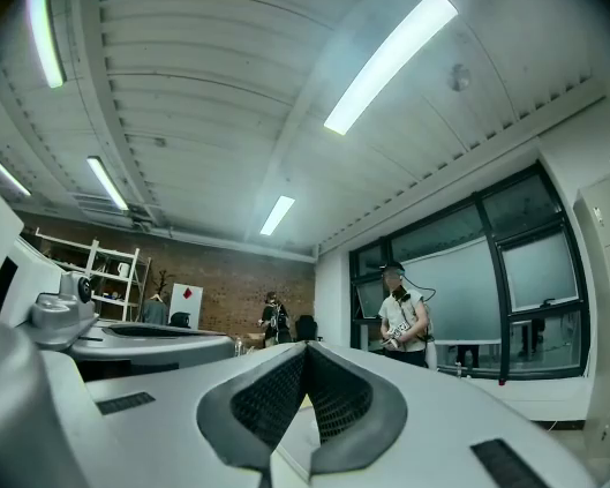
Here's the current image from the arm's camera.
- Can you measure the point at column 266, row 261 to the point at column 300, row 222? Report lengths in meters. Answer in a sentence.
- It comes to 1.3 metres.
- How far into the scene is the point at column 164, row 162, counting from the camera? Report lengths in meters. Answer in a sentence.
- The point at column 164, row 162 sits about 1.8 metres away.
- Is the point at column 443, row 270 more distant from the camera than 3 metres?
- no
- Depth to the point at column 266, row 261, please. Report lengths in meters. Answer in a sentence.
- I'd estimate 4.0 metres.
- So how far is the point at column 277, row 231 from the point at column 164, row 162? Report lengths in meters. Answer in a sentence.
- My estimate is 2.4 metres.
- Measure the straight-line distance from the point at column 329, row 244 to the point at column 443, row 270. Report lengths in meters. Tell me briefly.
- About 2.4 metres, straight-line.
